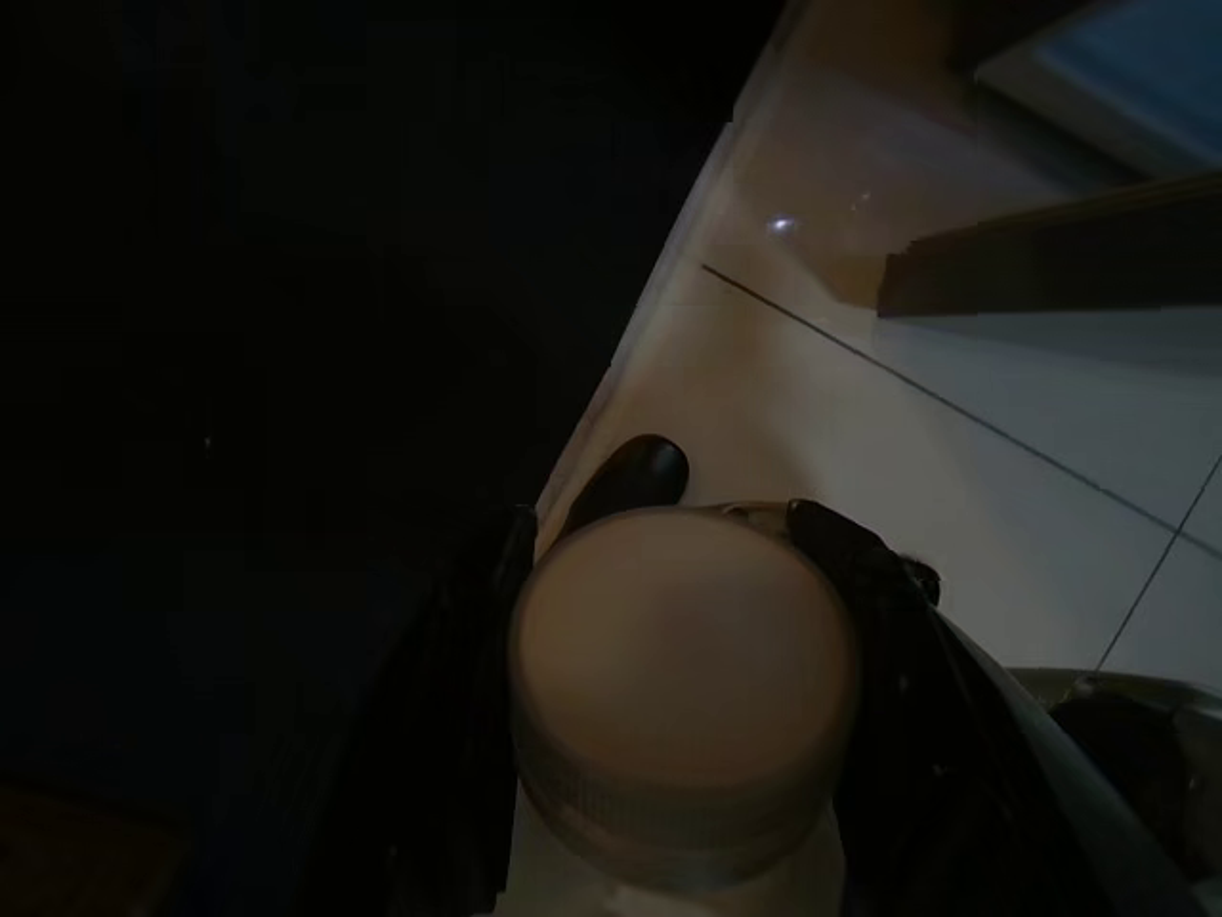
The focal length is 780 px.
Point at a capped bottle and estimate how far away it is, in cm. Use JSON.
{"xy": [686, 690], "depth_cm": 7.5}
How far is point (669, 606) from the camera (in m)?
0.08
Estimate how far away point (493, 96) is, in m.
0.62
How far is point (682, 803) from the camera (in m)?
0.07
